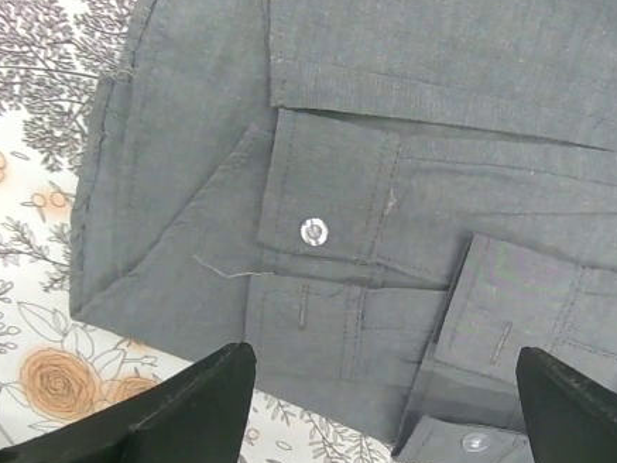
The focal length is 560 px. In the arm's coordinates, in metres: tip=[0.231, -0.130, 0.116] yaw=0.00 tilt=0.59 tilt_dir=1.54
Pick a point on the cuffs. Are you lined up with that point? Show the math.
Cuffs: at (329, 225)
Going straight down, the gripper lands at: (382, 272)
Error right in the image: about -0.022 m
Error up in the image: about 0.021 m
Image right, in the arm's axes = (cos(yaw), sin(yaw)) = (cos(0.00), sin(0.00)) = (1.000, 0.000)
Image up, in the arm's axes = (-sin(yaw), cos(yaw)) = (0.000, 1.000)
Move = error right * image right + error up * image up = -0.022 * (1.000, 0.000) + 0.021 * (0.000, 1.000) = (-0.022, 0.021) m
Goal = tip + move = (0.231, -0.130) + (-0.022, 0.021) = (0.209, -0.109) m
Distance to move = sqrt((-0.022)^2 + 0.021^2) = 0.030 m
Lined up (within 0.02 m)? 0.030 >= 0.02, so no
